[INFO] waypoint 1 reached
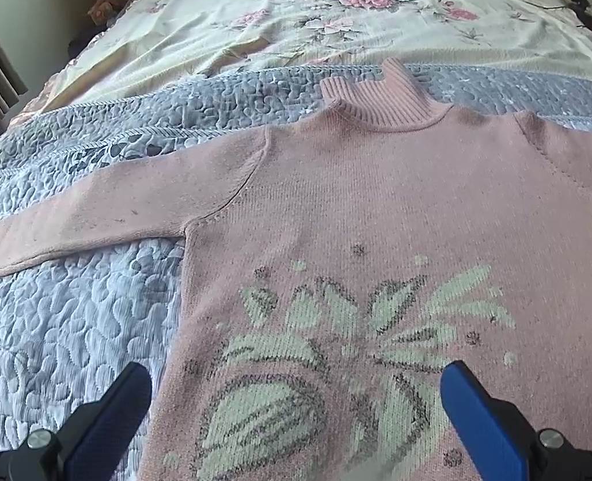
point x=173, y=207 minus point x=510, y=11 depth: -334 mm
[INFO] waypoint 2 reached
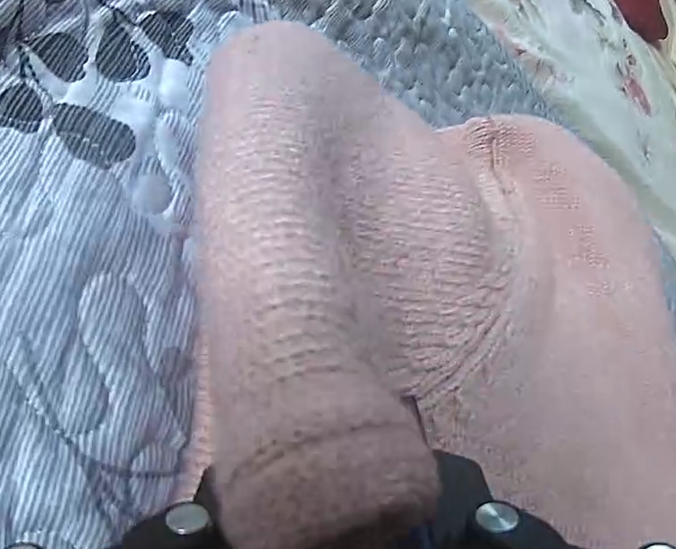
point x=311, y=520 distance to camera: 72 mm
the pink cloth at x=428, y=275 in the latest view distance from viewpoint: 140 mm
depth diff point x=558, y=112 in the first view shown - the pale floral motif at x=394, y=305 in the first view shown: 137 mm
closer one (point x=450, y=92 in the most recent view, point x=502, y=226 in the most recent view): point x=502, y=226 in the most recent view
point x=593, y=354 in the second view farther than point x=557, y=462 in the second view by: 25 mm
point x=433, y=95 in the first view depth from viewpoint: 477 mm
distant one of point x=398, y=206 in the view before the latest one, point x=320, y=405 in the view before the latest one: point x=398, y=206 in the view before the latest one
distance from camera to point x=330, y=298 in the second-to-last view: 271 mm
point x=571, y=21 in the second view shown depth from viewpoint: 614 mm
